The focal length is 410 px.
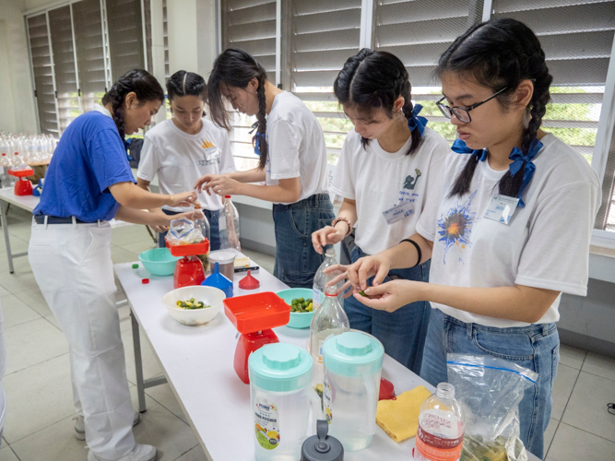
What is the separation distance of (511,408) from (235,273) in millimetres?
1362

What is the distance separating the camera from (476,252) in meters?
1.00

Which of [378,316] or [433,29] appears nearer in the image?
[378,316]

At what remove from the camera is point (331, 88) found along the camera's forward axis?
3.63 metres

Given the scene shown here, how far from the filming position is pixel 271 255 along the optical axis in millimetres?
4555

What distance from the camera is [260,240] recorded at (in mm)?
4605

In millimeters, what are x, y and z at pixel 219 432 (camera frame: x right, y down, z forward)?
(-206, 476, 958)

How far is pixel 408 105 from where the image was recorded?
1.44 meters

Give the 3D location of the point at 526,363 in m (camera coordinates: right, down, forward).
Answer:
(0.54, 0.33, 1.00)

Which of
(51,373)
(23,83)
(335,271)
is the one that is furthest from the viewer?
(23,83)

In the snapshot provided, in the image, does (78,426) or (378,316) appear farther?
(78,426)

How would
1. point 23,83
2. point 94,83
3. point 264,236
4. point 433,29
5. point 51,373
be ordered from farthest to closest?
point 23,83 → point 94,83 → point 264,236 → point 433,29 → point 51,373

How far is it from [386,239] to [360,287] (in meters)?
0.41

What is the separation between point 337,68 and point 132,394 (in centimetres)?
294

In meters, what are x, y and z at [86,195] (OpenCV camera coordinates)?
(-0.86, -0.13, 1.58)

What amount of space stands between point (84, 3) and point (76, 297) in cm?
590

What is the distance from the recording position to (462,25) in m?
2.84

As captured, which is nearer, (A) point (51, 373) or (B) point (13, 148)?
(A) point (51, 373)

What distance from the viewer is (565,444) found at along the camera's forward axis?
1982 millimetres

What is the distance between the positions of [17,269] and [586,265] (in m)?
4.71

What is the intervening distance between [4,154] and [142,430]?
3716 millimetres

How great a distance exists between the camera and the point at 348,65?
53.8 inches

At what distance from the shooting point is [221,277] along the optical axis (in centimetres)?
167
